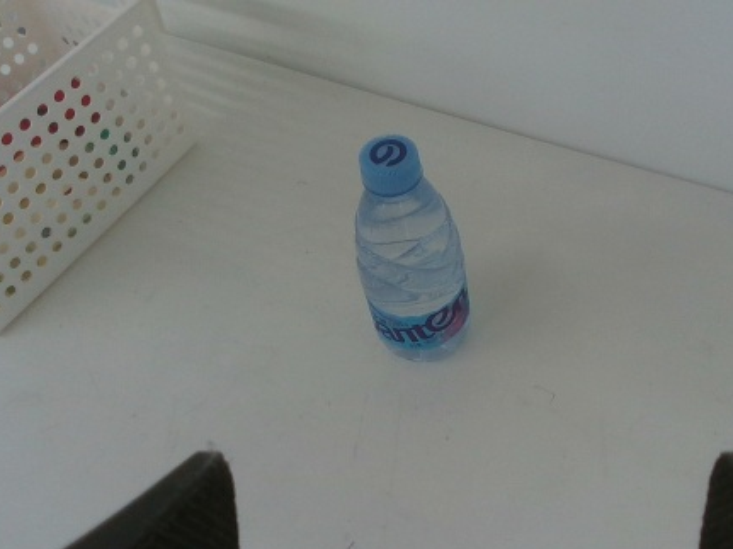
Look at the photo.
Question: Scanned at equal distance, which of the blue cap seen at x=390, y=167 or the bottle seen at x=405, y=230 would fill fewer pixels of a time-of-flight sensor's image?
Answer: the blue cap

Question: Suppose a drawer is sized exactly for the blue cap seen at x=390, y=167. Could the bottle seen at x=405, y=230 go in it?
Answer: no

